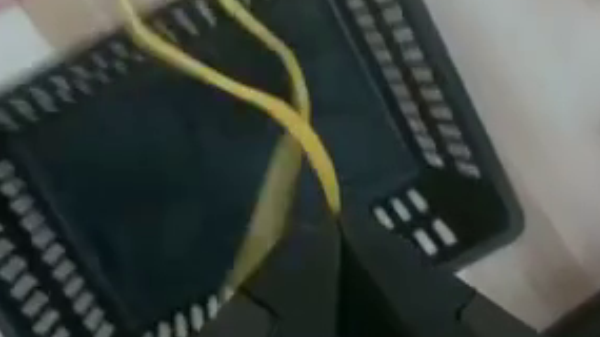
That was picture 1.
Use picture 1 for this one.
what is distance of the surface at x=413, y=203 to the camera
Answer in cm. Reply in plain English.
24.8 centimeters from the camera.
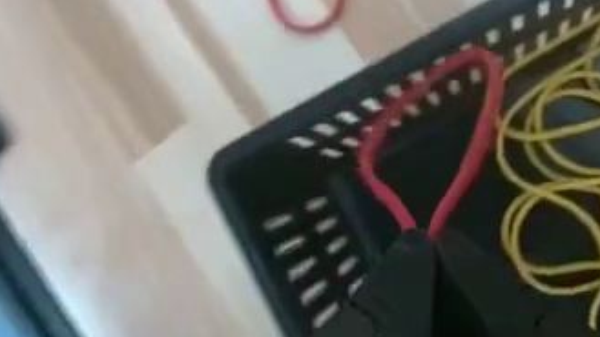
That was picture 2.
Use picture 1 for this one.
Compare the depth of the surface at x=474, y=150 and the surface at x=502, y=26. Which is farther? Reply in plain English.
My answer is the surface at x=502, y=26.
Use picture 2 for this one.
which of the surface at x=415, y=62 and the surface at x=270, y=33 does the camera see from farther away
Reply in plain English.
The surface at x=270, y=33 is further.
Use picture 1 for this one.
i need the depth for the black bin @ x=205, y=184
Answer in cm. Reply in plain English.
Estimated at 25.3 centimeters.
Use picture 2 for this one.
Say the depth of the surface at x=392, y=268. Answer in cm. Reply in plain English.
I'd say 8.7 centimeters.
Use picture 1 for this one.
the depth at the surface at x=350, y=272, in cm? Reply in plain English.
The depth is 8.7 centimeters.
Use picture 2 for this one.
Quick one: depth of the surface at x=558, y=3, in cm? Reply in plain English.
13.5 centimeters or so.
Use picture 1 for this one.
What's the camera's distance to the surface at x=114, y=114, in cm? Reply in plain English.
24.4 centimeters.
